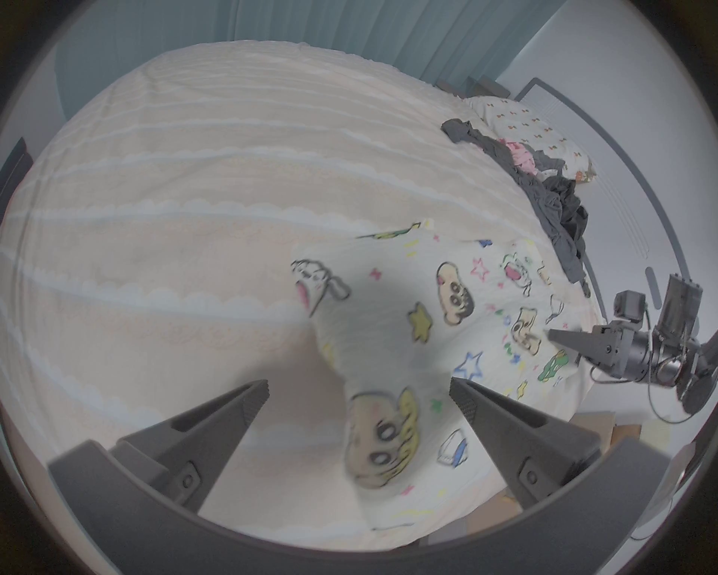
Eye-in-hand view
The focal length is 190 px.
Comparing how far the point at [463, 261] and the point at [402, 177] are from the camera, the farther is the point at [402, 177].
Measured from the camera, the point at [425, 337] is 0.104 meters away.
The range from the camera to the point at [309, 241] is 0.144 meters.
